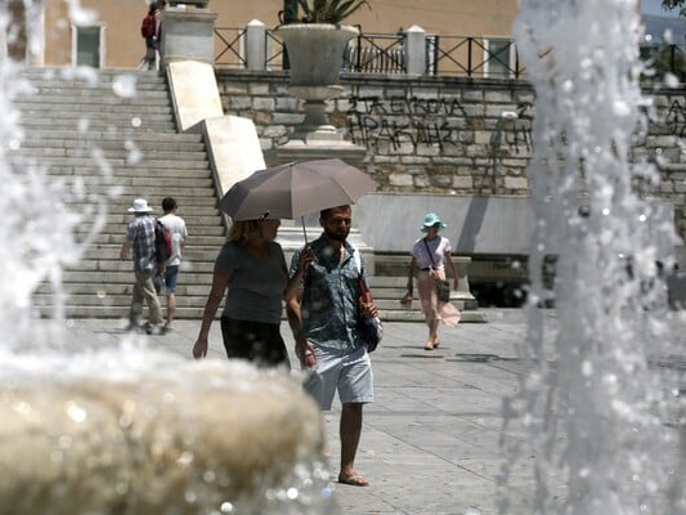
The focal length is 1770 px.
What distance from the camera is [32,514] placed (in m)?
2.98

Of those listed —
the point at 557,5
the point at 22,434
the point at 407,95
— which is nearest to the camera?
the point at 22,434

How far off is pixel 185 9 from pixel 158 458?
23338 mm

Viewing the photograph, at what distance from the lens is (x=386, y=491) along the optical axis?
27.6ft

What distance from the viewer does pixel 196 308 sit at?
1896 centimetres

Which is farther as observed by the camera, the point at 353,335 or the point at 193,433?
the point at 353,335

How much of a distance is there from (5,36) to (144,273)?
13889 mm

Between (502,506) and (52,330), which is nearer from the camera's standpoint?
(502,506)

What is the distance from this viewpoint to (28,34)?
116 feet

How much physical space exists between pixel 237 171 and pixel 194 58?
5319 mm

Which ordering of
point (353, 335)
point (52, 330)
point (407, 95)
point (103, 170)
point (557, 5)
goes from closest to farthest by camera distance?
point (557, 5) < point (353, 335) < point (52, 330) < point (103, 170) < point (407, 95)

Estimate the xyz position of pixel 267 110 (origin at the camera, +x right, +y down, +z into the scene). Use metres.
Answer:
(-1.22, -2.38, 28.56)

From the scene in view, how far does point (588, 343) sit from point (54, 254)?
6.47ft

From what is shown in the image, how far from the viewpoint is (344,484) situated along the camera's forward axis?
851cm

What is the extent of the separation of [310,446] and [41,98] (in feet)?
71.4

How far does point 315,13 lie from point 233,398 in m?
17.9

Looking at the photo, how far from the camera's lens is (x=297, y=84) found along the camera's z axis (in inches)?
824

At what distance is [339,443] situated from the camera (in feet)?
32.2

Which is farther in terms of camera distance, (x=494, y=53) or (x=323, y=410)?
(x=494, y=53)

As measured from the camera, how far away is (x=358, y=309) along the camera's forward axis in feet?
27.9

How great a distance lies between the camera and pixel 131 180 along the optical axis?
70.8 ft

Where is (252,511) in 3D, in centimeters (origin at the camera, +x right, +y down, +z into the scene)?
(-17, 49, 343)

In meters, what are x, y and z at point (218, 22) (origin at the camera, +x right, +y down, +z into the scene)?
(-2.63, -4.95, 37.32)
